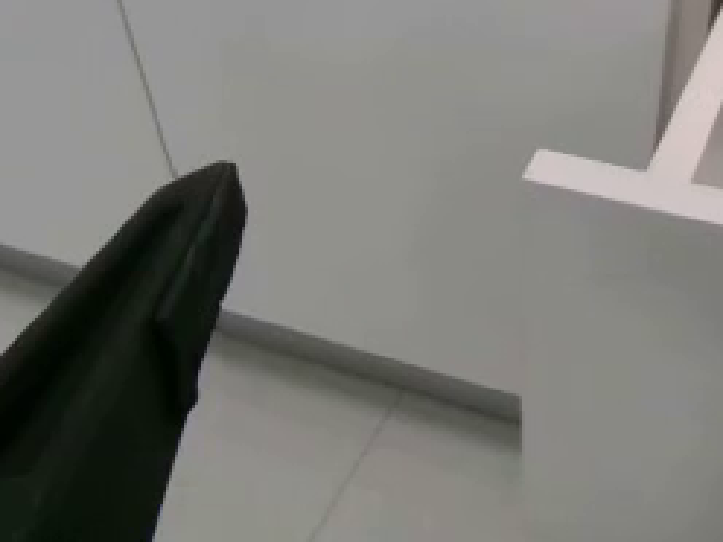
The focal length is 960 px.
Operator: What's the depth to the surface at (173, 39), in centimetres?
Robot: Around 68.0 centimetres.
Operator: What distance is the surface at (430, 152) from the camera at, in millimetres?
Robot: Looks like 636 millimetres.
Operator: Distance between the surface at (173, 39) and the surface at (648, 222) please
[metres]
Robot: I get 0.482 metres.
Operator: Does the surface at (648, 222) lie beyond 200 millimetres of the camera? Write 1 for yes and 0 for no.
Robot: 1
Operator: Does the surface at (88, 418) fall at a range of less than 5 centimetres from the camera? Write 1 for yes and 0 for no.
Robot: 0
